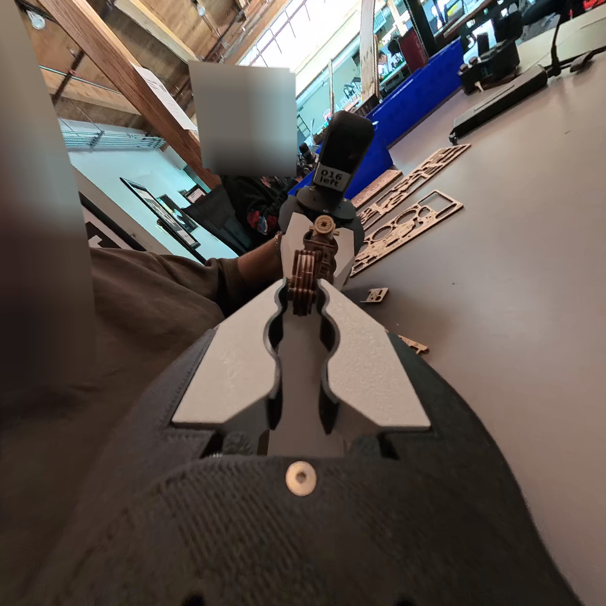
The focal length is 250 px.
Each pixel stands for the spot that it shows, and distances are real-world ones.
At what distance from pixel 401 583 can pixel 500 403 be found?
15.1 centimetres

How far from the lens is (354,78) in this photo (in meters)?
4.80

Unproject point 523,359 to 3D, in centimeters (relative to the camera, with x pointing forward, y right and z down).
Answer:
(15.7, 13.6, 3.5)

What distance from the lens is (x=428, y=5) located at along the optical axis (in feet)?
11.99

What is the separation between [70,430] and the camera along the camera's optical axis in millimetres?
200

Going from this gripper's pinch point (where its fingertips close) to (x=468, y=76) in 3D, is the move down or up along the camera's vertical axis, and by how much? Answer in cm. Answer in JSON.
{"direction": "up", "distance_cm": 52.5}

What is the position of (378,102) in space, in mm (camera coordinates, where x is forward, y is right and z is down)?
(978, 291, -772)

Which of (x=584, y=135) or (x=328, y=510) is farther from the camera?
(x=584, y=135)

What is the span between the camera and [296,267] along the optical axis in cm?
15.0

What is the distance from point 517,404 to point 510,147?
35.9 cm

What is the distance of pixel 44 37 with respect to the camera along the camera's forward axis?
265.5 centimetres

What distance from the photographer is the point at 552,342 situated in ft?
0.50

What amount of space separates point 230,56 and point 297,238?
21.497 ft

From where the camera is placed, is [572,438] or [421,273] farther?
[421,273]

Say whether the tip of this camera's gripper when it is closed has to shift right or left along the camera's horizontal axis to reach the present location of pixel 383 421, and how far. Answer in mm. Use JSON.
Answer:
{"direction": "right", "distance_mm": 20}

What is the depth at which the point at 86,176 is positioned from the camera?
11.456 ft

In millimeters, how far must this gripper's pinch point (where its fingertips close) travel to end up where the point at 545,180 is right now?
281

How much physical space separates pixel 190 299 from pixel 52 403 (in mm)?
184

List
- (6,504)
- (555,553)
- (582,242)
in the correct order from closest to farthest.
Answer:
1. (555,553)
2. (6,504)
3. (582,242)

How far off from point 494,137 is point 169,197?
5.45 meters

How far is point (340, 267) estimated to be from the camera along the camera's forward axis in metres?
0.24

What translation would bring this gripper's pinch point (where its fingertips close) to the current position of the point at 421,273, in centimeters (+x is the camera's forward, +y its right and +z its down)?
(12.6, 13.0, -1.8)

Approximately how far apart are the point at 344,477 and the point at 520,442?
5.44 inches

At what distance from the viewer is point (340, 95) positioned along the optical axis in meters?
4.89

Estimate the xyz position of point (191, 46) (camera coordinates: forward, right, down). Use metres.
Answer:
(4.304, -1.889, -4.335)

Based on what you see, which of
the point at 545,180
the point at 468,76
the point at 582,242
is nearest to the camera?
the point at 582,242
